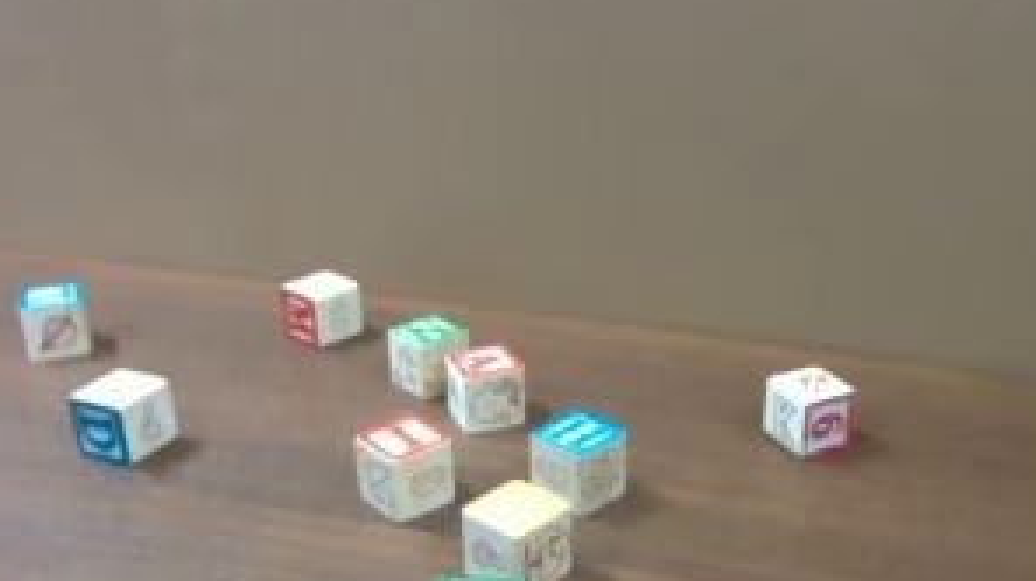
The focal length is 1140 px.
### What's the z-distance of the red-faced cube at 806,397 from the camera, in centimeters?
~51.7cm

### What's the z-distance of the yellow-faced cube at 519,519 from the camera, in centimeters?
~41.5cm

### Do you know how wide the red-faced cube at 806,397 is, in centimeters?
~4.4cm

